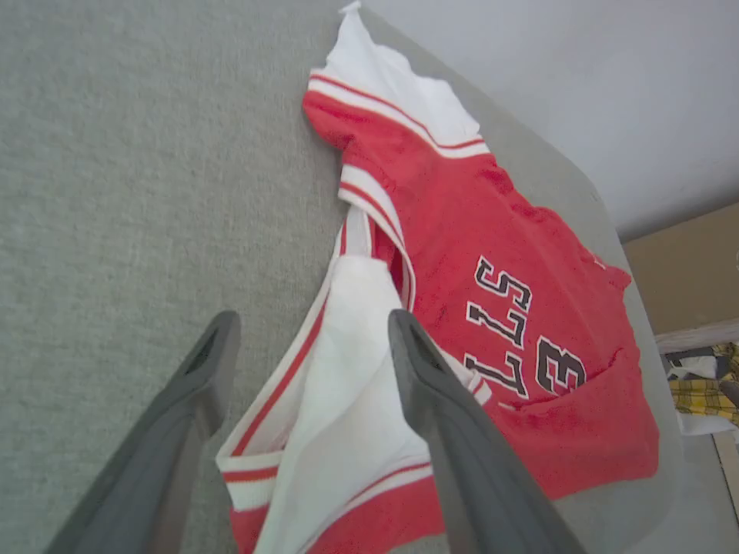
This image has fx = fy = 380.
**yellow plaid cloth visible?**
Yes

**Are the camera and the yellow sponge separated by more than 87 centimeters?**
Not in view

